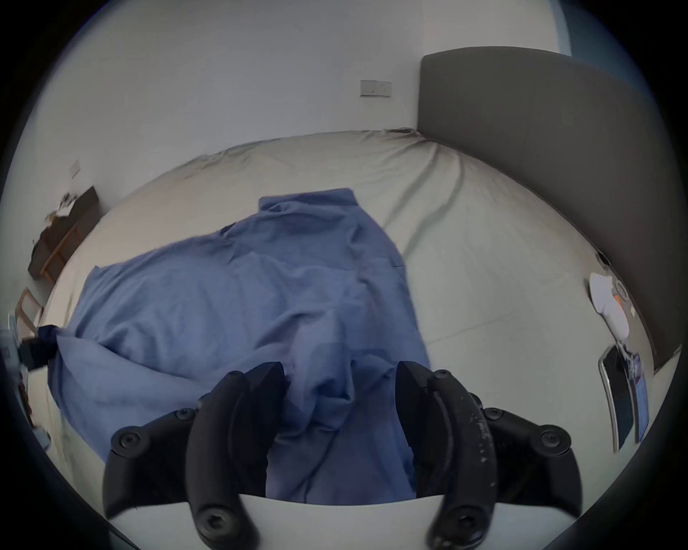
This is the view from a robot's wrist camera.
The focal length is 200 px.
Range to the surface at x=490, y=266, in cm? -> 21.1 cm
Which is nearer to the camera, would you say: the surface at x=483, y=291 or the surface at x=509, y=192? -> The surface at x=483, y=291
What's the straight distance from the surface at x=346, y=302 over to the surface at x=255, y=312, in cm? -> 8.1 cm
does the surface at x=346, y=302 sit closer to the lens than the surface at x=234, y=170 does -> Yep
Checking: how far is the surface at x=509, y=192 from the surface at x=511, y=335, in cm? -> 44.5 cm
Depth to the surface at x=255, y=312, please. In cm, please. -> 16.8 cm
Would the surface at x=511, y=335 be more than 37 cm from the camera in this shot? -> Nope
